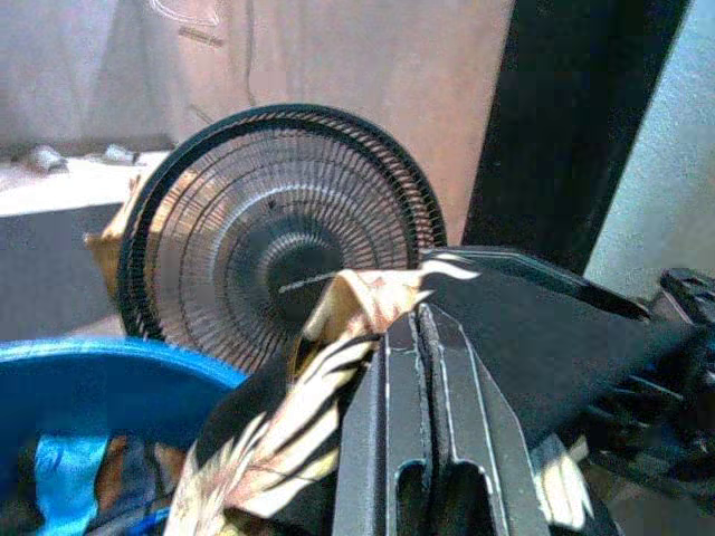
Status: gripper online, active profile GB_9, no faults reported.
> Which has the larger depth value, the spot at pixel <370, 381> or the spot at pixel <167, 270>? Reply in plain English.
The spot at pixel <167, 270> is more distant.
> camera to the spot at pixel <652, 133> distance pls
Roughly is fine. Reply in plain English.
The camera is 386 millimeters from the spot at pixel <652, 133>.
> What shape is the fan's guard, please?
Round, like a circle.
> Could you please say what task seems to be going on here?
Handling clothes or laundry.
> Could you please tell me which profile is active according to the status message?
The active profile is GB_9.
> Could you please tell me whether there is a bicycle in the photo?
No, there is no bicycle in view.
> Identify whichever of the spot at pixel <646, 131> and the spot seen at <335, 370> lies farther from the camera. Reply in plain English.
The spot at pixel <646, 131>, by depth.
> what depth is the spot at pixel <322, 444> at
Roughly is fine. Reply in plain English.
It's roughly 83 millimeters from the lens.
